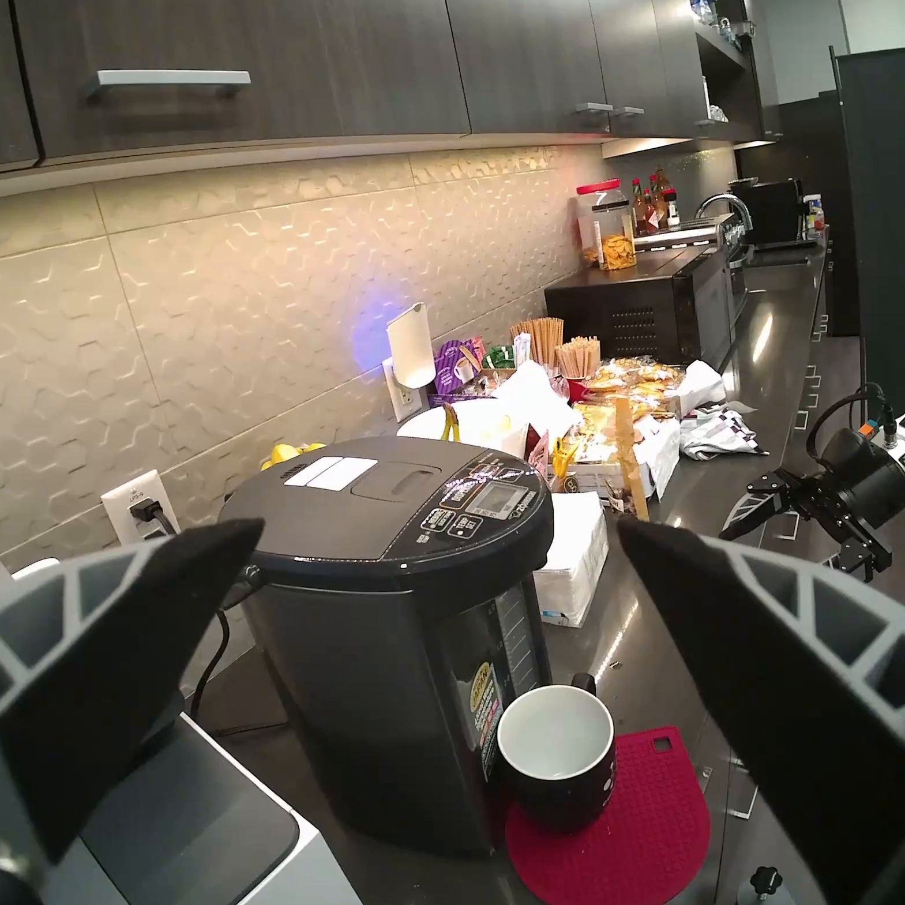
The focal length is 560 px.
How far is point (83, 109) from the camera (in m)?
0.30
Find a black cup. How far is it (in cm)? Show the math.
Pixel: (554, 736)
Edge pixels: (539, 687), (586, 825)
Apparent size = sqrt((586 - 539)^2 + (825 - 687)^2) = 146 px
Actual size ≈ 12.0 cm
Distance from the camera = focal length * actual size / apparent size = 560 * 12.0 / 146 = 46.0 cm
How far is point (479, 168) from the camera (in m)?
1.26
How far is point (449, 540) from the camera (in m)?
0.36
